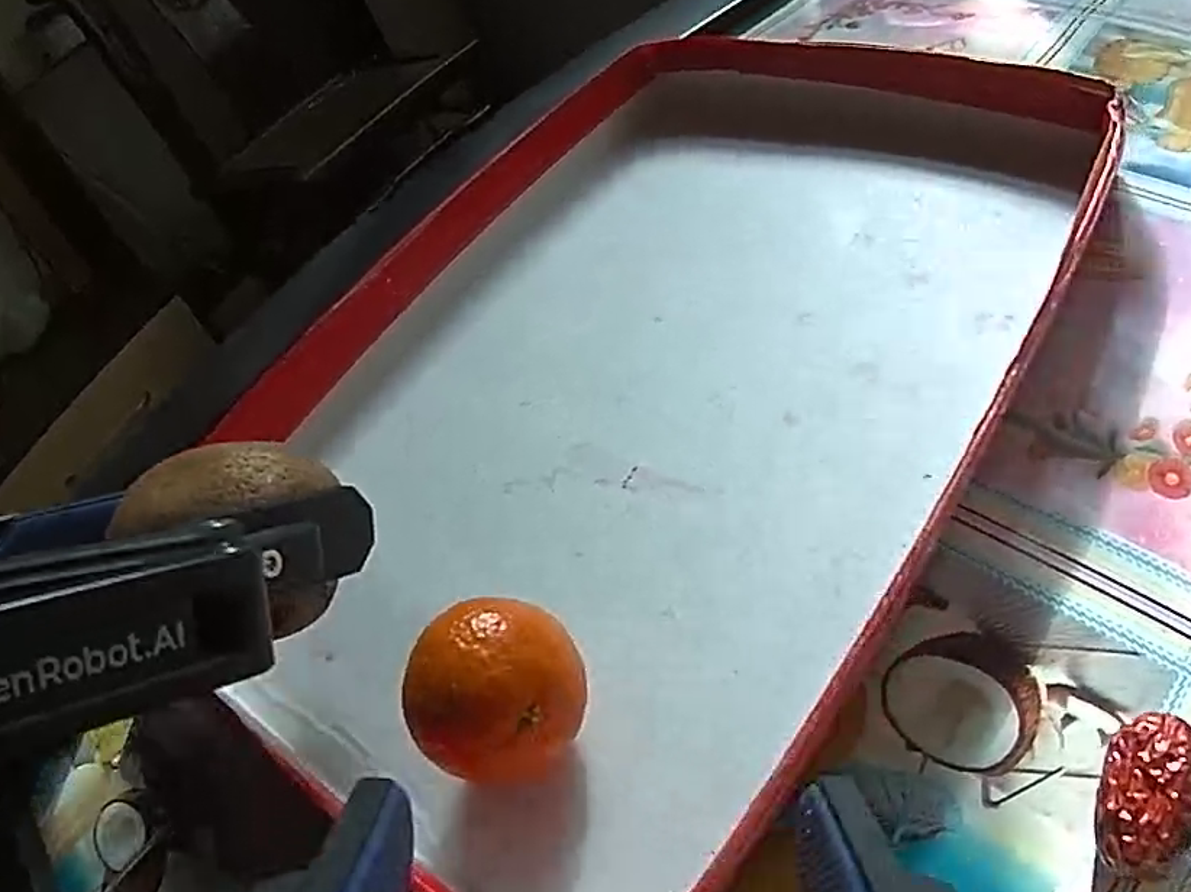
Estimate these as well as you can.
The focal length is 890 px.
Find the depth of the kiwi. (in cm) A rough figure will do. 16
Before I do anything, I need to know how wide the small orange is. (in cm) A rough figure will do. 3
